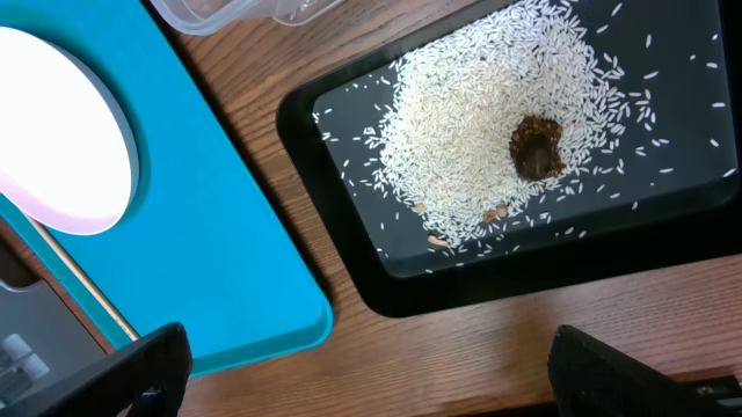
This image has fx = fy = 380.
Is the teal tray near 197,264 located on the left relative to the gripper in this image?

yes

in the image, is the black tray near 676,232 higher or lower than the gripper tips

higher

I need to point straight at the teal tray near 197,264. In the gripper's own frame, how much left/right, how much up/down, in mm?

174 mm to the left, then 140 mm down

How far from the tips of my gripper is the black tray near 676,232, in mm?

261 mm

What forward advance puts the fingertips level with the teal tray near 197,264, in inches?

9.8 in

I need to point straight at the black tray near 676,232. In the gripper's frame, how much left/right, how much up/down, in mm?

207 mm to the right, then 49 mm down

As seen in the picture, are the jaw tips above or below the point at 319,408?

above

